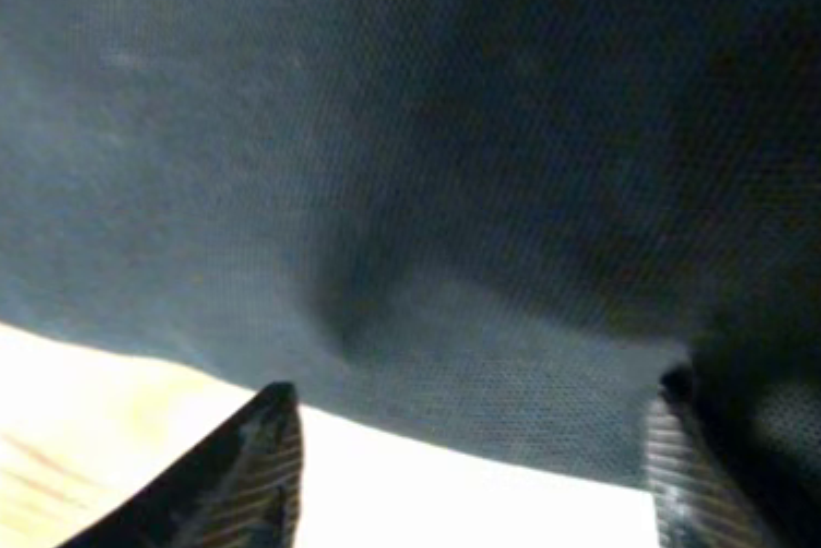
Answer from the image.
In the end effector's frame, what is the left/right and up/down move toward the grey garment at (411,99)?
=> It's 0.9 centimetres to the left and 4.1 centimetres up in the gripper's frame.
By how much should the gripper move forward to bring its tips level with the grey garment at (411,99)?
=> I'd say 2.2 centimetres.
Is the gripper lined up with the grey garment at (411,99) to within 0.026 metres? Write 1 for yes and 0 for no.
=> 0
